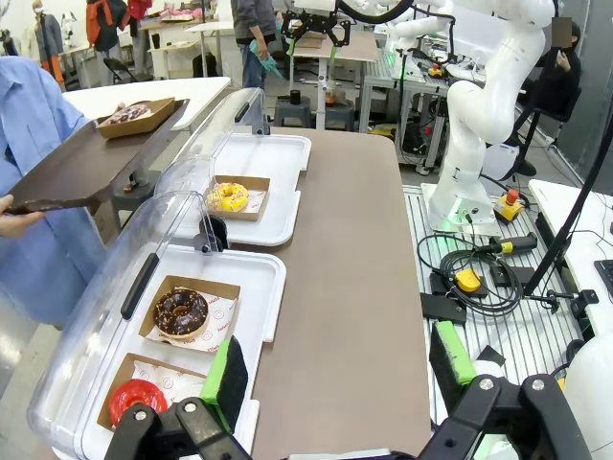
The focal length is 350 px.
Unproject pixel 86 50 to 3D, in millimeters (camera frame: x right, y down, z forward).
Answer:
(-2920, -2459, 3506)

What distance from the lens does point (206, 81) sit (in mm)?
1502

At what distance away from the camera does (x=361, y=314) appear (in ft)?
1.910

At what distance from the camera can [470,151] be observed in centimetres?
84.2

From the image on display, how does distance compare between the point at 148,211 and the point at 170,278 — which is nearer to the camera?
the point at 148,211

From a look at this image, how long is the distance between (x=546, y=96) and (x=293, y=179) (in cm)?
254.0

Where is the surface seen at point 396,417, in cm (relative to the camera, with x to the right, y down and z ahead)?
(13.2, 26.6, 44.8)

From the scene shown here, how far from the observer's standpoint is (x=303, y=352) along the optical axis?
0.527 metres

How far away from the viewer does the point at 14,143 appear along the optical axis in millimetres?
435

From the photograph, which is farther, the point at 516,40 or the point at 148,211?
the point at 516,40

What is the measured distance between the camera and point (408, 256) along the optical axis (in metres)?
0.688

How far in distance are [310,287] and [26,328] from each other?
5.811ft

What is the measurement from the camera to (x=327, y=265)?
2.170ft

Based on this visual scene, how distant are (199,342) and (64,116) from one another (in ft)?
1.787

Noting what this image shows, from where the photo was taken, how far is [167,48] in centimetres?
321.0

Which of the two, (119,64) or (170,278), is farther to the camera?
(119,64)

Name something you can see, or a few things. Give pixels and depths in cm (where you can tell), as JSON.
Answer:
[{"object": "tray", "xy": [91, 165]}, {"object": "emergency stop", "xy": [466, 281], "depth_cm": 78.4}]

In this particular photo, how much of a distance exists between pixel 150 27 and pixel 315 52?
2463 millimetres
